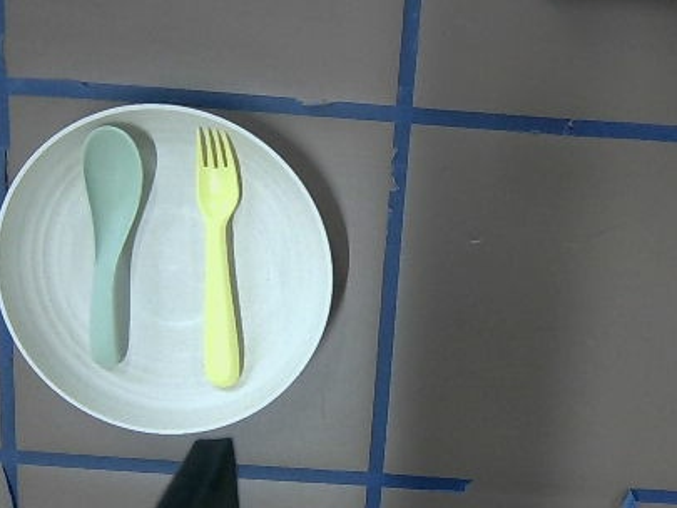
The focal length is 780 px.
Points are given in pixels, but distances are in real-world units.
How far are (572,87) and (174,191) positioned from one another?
0.25 metres

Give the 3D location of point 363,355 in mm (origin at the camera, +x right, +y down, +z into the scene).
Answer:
(16, 64, 497)

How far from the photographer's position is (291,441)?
1.681 feet

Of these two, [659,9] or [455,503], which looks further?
[455,503]

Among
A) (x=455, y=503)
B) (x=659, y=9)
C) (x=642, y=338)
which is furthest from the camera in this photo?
(x=455, y=503)

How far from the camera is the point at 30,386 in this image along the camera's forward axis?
521mm

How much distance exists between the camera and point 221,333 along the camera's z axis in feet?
1.60

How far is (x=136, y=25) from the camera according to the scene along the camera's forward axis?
469 mm

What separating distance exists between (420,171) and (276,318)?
12.8cm

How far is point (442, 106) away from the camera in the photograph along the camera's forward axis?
462mm

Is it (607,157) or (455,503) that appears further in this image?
(455,503)

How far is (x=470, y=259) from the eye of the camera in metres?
0.48

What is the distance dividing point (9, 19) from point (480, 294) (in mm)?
322

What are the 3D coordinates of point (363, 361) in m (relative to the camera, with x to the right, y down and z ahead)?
(0.016, 0.069, 0.498)

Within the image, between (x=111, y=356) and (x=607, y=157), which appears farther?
(x=111, y=356)

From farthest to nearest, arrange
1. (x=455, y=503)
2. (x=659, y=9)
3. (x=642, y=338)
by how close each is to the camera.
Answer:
1. (x=455, y=503)
2. (x=642, y=338)
3. (x=659, y=9)

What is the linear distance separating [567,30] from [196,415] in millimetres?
324

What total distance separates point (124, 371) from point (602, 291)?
304 millimetres

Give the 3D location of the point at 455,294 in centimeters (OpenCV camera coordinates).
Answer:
(7.3, 2.6, 48.4)

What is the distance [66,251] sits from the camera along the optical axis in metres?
0.50

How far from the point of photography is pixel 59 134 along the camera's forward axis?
1.520ft

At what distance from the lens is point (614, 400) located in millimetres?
488

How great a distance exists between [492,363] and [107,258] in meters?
0.24
